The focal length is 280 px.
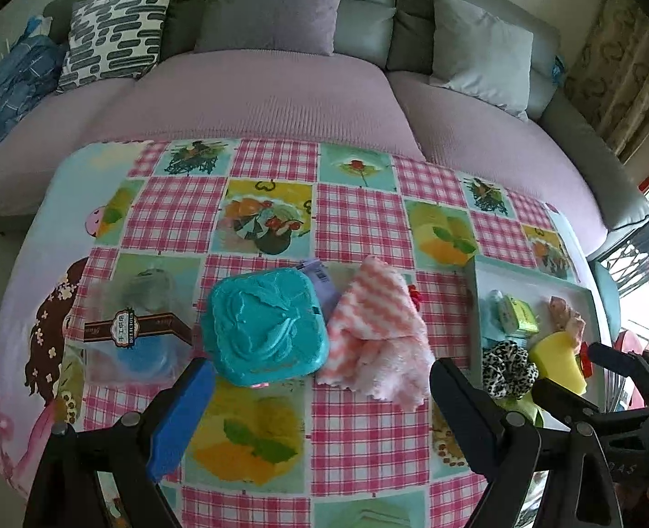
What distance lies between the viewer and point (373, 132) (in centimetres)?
48.5

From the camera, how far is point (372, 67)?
718 mm

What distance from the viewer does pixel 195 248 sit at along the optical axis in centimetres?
29.7

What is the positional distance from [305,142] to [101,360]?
396 millimetres

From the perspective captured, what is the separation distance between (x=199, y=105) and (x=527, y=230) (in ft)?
2.180

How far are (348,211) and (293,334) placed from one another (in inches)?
8.44

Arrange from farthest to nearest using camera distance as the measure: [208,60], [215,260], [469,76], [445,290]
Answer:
1. [469,76]
2. [208,60]
3. [445,290]
4. [215,260]

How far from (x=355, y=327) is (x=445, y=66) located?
84.1cm

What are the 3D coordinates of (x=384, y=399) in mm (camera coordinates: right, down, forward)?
(54, 119, 226)

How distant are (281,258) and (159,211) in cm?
17.2

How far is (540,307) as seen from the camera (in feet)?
1.069

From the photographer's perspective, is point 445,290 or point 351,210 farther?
point 351,210

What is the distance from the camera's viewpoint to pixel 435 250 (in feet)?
1.146

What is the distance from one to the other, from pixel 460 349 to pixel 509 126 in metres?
0.747

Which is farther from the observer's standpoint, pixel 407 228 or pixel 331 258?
pixel 407 228

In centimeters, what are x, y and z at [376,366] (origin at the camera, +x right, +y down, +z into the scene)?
(4.5, 8.7, 22.5)

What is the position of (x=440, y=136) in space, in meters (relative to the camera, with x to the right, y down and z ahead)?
(0.254, -0.284, 0.538)

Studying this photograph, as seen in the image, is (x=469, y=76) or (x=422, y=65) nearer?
(x=469, y=76)

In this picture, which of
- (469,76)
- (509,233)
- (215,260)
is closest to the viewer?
(215,260)

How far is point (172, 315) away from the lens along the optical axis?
0.652 ft

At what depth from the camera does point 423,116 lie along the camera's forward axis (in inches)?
23.15

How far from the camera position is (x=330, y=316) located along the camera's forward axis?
0.842 feet

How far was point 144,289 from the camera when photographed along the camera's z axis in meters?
0.264
